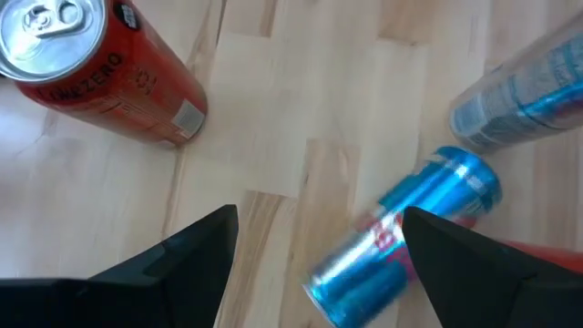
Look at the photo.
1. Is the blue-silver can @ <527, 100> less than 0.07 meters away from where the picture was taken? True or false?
false
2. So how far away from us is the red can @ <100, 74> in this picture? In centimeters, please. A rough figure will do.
12 centimeters
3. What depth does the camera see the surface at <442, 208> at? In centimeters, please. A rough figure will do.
17 centimeters
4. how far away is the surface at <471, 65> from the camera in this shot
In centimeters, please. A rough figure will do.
24 centimeters
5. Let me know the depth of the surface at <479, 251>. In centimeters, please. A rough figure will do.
7 centimeters
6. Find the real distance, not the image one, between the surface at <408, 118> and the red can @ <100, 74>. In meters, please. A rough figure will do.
0.21 meters
